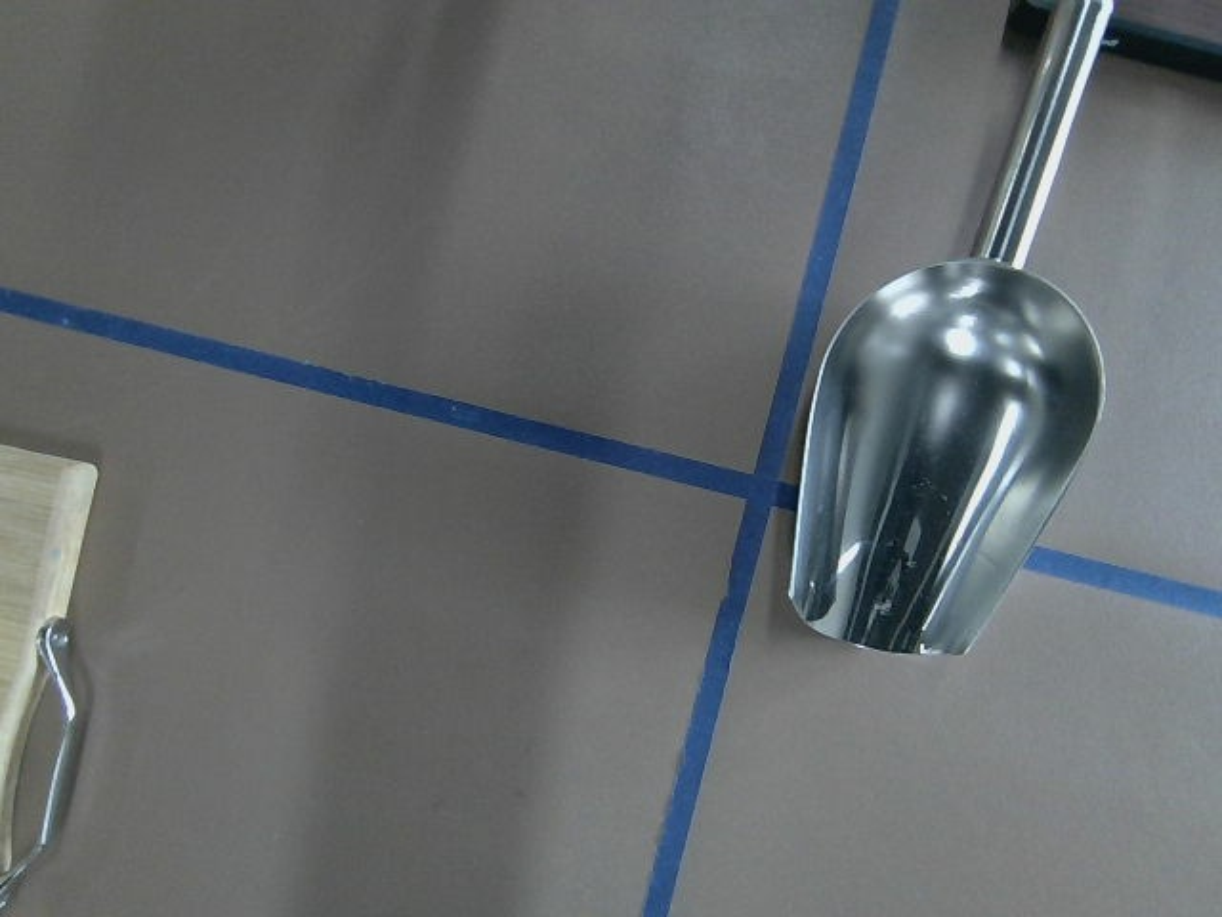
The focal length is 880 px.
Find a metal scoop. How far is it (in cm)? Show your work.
Pixel: (946, 449)
Opposite edges: (890, 283), (1102, 380)
Apparent span = √((1102 − 890)² + (380 − 283)²) = 233 px
True span ≈ 8.0 cm
Depth = focal length × true span ÷ apparent span = 880 × 8.0 ÷ 233 = 30.2 cm
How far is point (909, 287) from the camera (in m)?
0.31
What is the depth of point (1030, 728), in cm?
34.4
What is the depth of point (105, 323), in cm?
35.6
